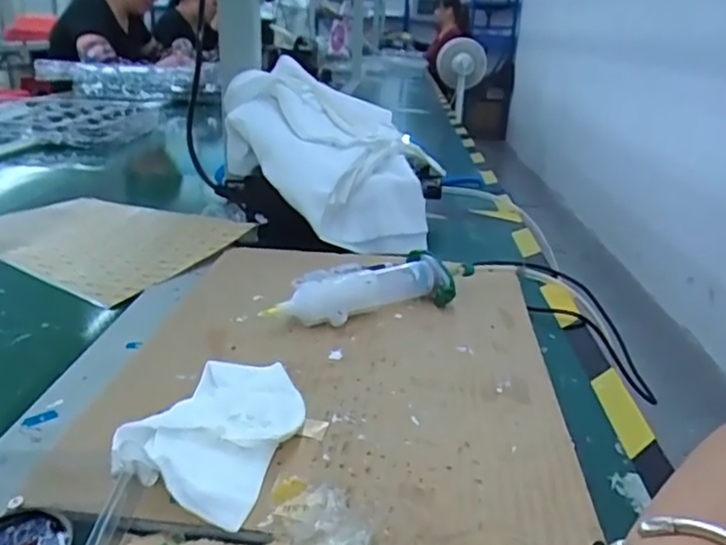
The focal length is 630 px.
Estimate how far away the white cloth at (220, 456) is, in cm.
31.0
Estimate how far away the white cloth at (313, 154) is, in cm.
64.1
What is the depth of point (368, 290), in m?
0.43
